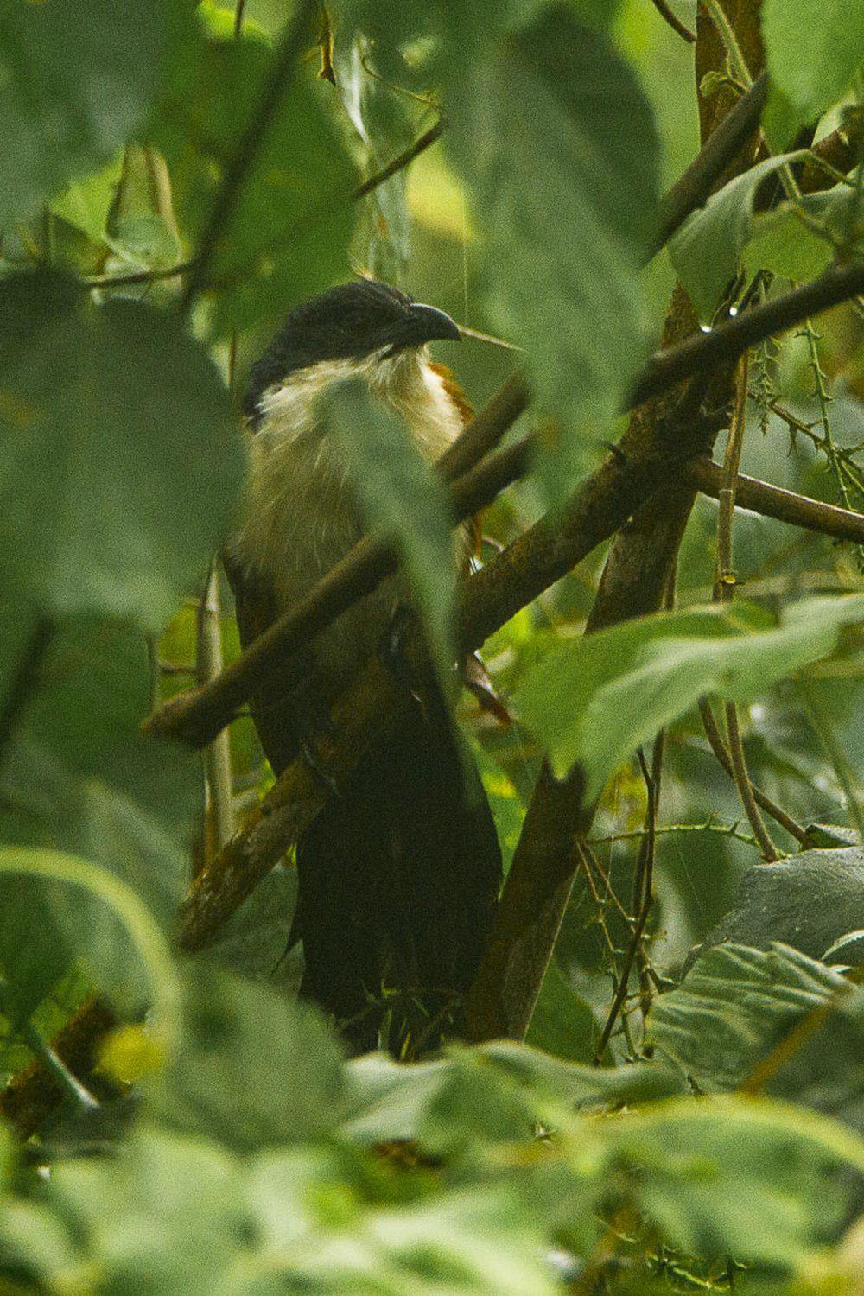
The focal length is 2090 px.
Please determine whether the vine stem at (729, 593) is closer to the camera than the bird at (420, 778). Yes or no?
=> Yes
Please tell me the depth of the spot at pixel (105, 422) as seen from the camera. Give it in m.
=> 0.58 meters
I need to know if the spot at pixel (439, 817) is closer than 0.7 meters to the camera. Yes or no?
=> No
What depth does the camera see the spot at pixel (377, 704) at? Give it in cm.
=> 98 centimeters
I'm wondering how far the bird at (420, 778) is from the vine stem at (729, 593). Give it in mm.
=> 332 millimeters
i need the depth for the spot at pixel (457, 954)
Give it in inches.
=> 41 inches
